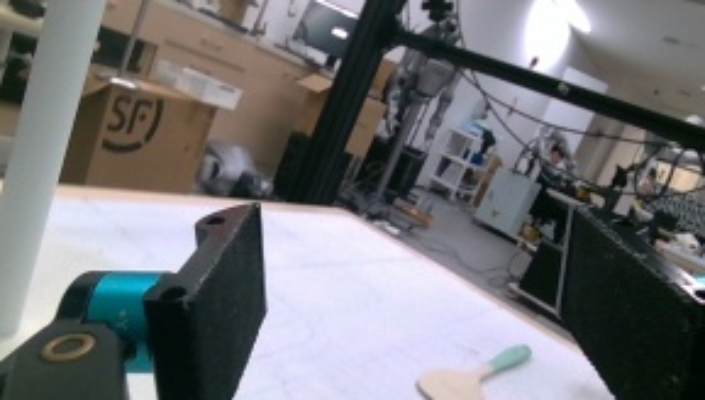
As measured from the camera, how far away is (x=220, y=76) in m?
3.14

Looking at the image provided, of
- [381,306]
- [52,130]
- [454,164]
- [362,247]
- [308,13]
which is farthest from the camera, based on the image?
[454,164]

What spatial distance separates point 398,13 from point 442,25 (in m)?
0.13

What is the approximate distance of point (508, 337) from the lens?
54.7 cm

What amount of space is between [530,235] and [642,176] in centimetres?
137.7

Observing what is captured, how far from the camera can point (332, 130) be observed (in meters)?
1.50

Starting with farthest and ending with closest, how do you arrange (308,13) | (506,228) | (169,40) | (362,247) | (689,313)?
(506,228)
(308,13)
(169,40)
(362,247)
(689,313)

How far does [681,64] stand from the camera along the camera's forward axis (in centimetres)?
558.0

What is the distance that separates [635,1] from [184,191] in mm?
5457

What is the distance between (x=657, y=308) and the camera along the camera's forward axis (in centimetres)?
7.2

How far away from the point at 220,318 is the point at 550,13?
6.99m

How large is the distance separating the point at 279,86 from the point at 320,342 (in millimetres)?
3128

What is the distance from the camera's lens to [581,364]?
567 millimetres

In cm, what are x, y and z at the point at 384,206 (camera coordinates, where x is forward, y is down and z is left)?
(392.8, 4.8, -23.7)

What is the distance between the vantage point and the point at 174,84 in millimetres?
2140

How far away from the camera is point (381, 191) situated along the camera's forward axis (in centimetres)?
385.5

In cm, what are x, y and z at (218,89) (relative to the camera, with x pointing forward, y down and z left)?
(213.8, -44.1, 53.3)

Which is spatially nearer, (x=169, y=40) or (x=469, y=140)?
(x=169, y=40)

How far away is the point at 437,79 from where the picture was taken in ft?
12.33

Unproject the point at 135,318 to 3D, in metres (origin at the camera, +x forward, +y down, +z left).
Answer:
(0.074, 0.017, 0.030)

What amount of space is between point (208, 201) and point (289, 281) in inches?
7.83

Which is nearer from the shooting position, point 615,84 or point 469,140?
point 469,140
